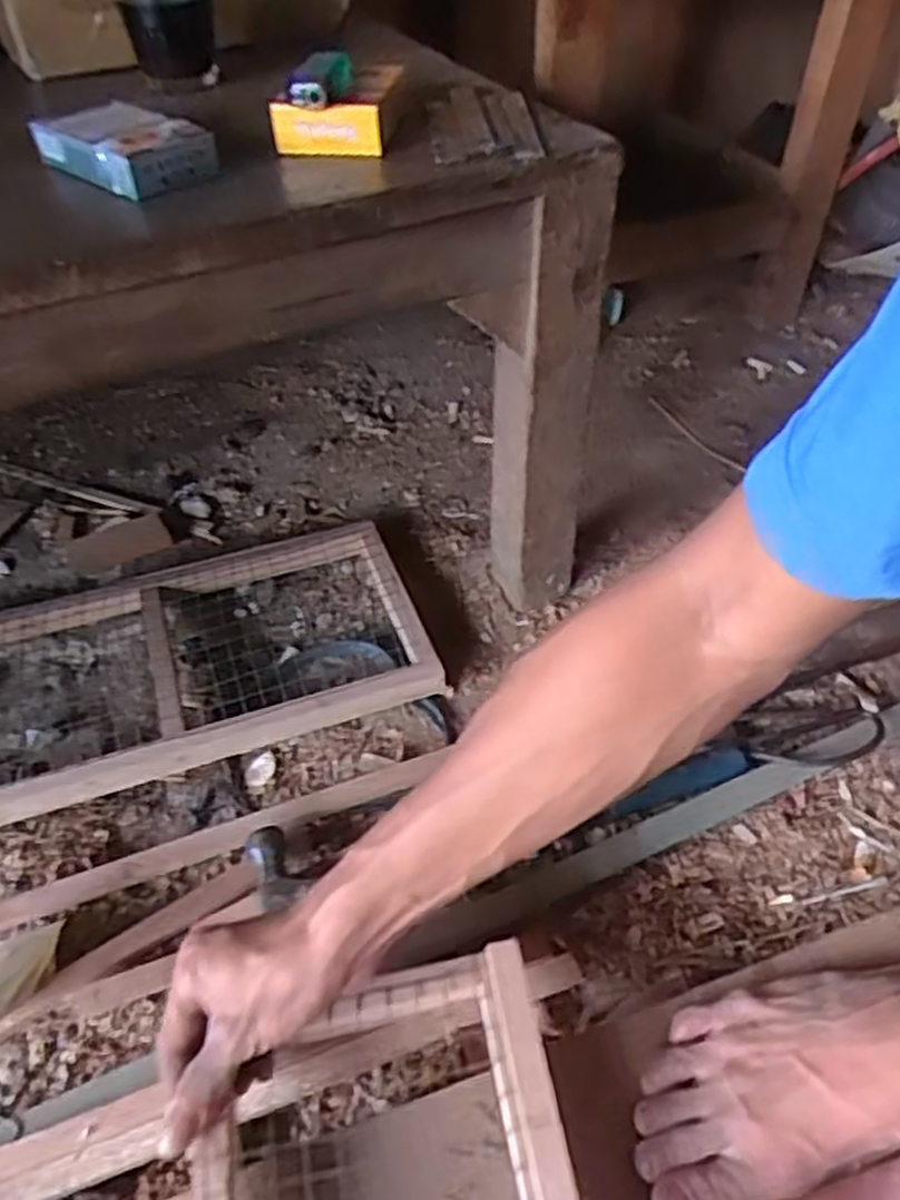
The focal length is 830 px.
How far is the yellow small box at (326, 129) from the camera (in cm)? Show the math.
Edge pixels: (271, 129), (381, 131)
True span ≈ 6.0 cm
Apparent span = √((381 − 271)² + (131 − 129)²) = 110 px
Depth = focal length × true span ÷ apparent span = 830 × 6.0 ÷ 110 = 45.3 cm
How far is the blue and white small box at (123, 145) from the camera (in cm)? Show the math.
Edge pixels: (28, 124), (215, 175)
True span ≈ 10.3 cm
Apparent span = √((215 − 28)² + (175 − 124)²) = 194 px
Depth = focal length × true span ÷ apparent span = 830 × 10.3 ÷ 194 = 44.1 cm
